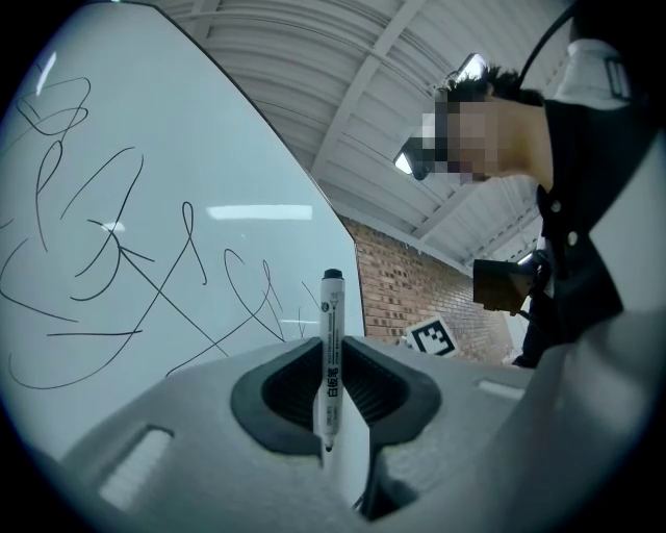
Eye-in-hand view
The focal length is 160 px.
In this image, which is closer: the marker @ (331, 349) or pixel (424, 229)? the marker @ (331, 349)
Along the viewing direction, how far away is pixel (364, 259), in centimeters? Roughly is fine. 141 centimeters
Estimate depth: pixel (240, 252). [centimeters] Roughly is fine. 18 centimeters
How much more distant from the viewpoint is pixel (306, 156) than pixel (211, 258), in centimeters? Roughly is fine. 127 centimeters
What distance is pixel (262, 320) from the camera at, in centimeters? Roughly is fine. 18 centimeters
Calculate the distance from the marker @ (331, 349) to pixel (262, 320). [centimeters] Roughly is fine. 12 centimeters
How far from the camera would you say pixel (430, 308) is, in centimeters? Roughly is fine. 148 centimeters
